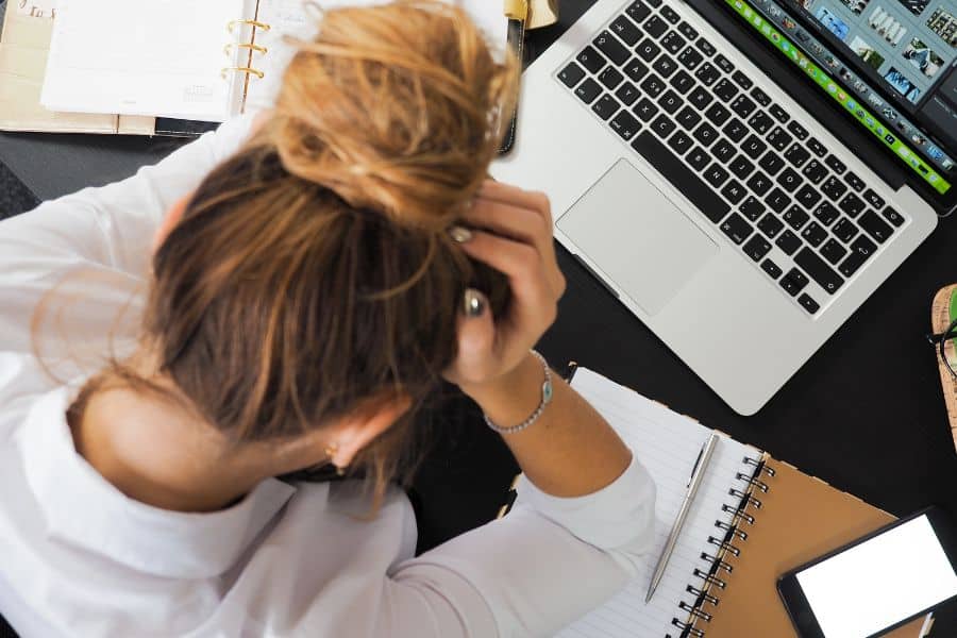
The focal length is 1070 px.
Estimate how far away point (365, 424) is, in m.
0.579
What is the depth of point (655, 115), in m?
0.854
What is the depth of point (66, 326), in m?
0.714
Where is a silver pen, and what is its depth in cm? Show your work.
Location: (683, 510)
Endpoints: (647, 602), (715, 434)
Span in the image = √((715 − 647)² + (602 − 434)²) = 181 px
Actual span ≈ 13.6 cm
Distance from the camera = focal length × actual span / span in the image = 1070 × 13.6 / 181 = 80.4 cm
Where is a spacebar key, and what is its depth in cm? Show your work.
Location: (681, 177)
Endpoints: (636, 137), (723, 216)
Span in the image = √((723 − 636)² + (216 − 137)²) = 118 px
Actual span ≈ 9.3 cm
Distance from the camera = focal length × actual span / span in the image = 1070 × 9.3 / 118 = 84.3 cm
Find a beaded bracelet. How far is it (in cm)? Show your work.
Location: (537, 410)
Endpoints: (505, 433), (551, 370)
Span in the image = √((551 − 505)² + (433 − 370)²) = 78 px
Actual span ≈ 5.3 cm
Distance from the camera = focal length × actual span / span in the image = 1070 × 5.3 / 78 = 72.7 cm
